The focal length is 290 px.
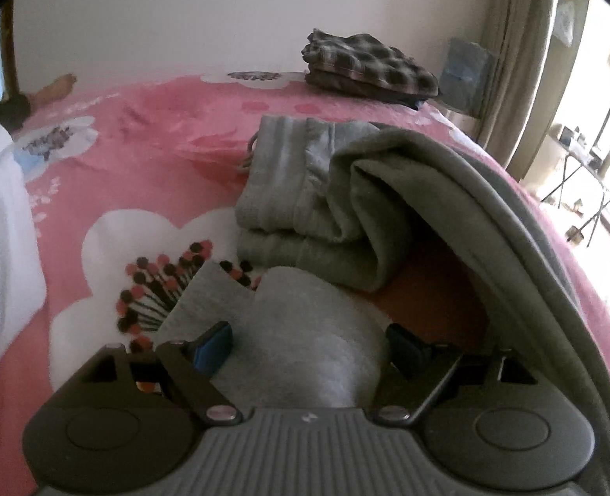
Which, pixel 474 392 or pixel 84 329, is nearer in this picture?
pixel 474 392

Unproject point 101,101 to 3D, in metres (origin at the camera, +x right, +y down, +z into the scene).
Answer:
(-0.430, -0.314, 0.445)

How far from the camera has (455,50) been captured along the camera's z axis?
109.2 cm

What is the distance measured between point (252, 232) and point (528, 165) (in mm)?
1839

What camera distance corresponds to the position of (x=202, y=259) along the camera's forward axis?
207 mm

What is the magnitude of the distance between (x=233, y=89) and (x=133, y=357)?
0.540m

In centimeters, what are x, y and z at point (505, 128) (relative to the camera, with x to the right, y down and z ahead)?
(103.4, -63.5, 115.8)

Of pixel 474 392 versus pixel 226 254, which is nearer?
pixel 474 392

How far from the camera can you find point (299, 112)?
16.98 inches

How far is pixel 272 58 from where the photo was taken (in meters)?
1.190

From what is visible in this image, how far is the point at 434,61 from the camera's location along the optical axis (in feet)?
4.110

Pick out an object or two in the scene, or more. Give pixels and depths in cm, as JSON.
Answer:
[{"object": "pink flowered bedspread", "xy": [149, 121], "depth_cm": 36.5}, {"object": "folded dark checked garment", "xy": [368, 66], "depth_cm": 46.9}, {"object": "curtain", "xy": [517, 70], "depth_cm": 94.6}, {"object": "grey fleece garment", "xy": [325, 211], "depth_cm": 19.7}]

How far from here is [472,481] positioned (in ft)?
0.110

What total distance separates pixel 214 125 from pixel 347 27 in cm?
121.4

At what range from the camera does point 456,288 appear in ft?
0.687

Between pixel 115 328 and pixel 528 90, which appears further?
pixel 528 90

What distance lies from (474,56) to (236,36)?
3.801 ft

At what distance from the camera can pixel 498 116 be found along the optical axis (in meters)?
1.150
